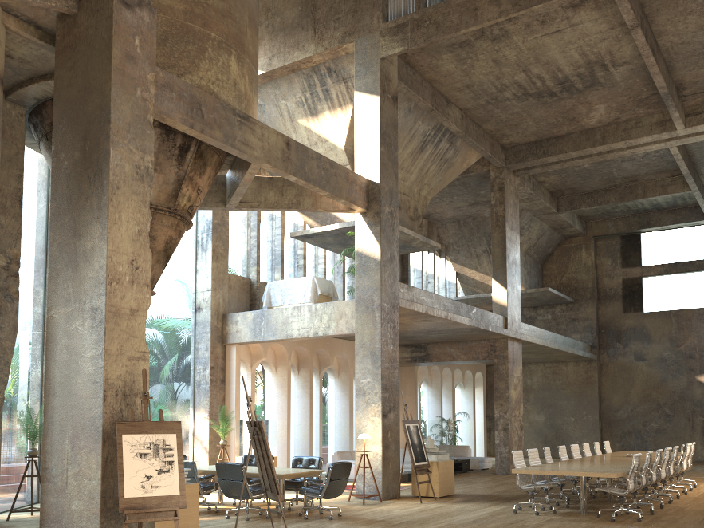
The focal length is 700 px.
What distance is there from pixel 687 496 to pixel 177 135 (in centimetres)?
1185

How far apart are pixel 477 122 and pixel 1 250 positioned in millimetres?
12769

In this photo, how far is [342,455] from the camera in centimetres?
1772

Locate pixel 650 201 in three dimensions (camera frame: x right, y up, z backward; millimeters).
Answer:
(10716, 2197, -25961)

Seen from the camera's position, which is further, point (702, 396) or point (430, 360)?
point (702, 396)

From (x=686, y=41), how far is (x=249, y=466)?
1241cm

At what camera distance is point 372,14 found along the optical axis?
1513 cm

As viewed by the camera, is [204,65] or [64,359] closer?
[64,359]

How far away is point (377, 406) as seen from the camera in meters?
13.3

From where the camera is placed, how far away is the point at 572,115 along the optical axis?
18883mm

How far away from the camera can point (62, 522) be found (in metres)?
7.42

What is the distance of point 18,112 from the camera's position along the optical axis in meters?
11.0

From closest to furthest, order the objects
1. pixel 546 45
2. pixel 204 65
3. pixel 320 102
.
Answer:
pixel 204 65 < pixel 546 45 < pixel 320 102

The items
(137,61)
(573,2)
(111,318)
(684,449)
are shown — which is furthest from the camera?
(684,449)

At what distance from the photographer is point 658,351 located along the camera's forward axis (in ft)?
86.5

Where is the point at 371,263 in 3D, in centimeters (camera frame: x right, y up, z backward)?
(39, 0, -1402)

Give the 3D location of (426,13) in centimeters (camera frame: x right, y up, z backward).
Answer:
(144, 477, -1438)

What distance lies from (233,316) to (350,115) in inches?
208

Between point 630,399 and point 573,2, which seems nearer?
point 573,2

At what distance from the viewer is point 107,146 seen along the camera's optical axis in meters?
8.01

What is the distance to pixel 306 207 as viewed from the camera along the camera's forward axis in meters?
14.1

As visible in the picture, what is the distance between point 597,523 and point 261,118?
11.9m

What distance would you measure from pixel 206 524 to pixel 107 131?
5.64 meters
